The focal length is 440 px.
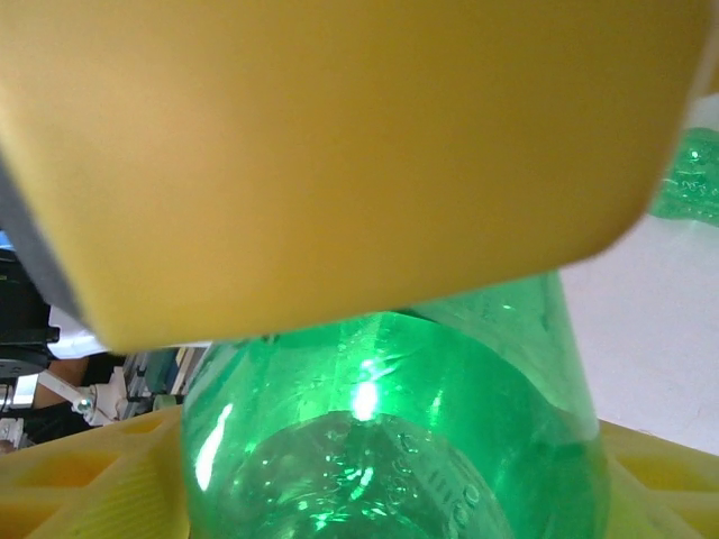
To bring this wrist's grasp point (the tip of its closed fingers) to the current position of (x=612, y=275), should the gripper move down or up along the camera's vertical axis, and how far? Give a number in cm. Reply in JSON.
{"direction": "up", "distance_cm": 2.9}

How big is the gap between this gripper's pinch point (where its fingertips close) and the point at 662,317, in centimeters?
31.5

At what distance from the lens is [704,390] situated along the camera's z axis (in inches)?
11.56

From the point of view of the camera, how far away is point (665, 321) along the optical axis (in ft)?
1.038

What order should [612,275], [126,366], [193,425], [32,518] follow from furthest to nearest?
[126,366]
[612,275]
[193,425]
[32,518]

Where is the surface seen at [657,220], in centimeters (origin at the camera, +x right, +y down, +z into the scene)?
(22.7, -3.7, 33.1)

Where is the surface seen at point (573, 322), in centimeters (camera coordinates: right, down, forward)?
(18.0, 4.5, 36.7)

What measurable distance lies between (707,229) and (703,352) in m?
0.085

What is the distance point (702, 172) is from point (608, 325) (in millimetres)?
128

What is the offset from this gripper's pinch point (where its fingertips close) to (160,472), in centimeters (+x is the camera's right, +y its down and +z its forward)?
(-3.5, 0.1, -2.0)

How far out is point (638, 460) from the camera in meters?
0.071

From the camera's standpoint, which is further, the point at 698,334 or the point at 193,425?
the point at 698,334

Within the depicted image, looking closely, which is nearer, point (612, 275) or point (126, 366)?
point (612, 275)

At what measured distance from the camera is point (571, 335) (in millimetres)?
358

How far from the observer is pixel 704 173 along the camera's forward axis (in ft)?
0.888

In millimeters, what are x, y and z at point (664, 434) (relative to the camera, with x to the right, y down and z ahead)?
(215, 115, 306)

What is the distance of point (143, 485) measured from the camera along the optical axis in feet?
0.225

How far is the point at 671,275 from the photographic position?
0.319 meters

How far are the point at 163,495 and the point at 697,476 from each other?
0.279 feet

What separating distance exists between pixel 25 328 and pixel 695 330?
49.9 centimetres

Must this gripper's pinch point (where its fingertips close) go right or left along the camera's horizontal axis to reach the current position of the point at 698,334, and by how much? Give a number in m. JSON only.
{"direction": "right", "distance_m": 0.234}

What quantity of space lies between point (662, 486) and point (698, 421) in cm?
29.3

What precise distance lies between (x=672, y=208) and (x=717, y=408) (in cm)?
13.5

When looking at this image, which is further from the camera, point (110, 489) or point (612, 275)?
point (612, 275)

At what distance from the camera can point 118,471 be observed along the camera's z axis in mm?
64

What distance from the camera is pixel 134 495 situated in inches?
2.60

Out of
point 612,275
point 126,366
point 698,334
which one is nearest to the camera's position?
point 698,334
